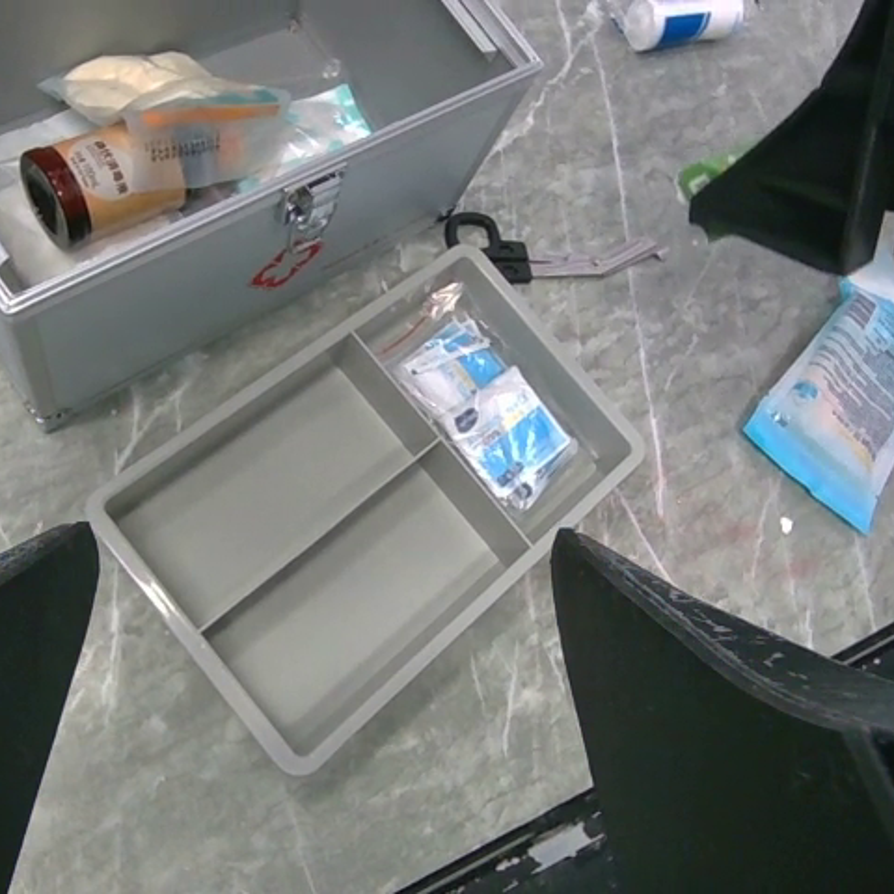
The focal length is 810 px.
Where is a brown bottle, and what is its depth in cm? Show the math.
Location: (101, 187)
Endpoints: (32, 205), (171, 156)
Size in pixels = √((171 - 32)² + (205 - 156)²) = 147 px
Real size ≈ 6.7 cm
Depth = focal length × real size / size in pixels = 810 × 6.7 / 147 = 36.9 cm
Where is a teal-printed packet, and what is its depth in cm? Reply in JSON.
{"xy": [835, 418], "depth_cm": 47.1}
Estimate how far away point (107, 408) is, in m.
0.377
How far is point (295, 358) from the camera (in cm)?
37.2
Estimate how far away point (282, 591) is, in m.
0.370
